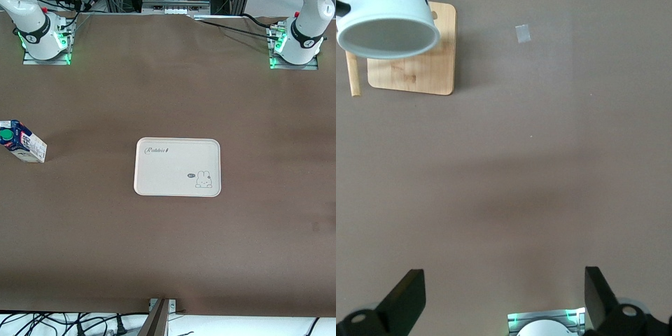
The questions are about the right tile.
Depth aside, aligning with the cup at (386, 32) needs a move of 14.7 centimeters to the left and 20.8 centimeters up.
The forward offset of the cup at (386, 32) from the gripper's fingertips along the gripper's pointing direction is 16.1 centimeters.
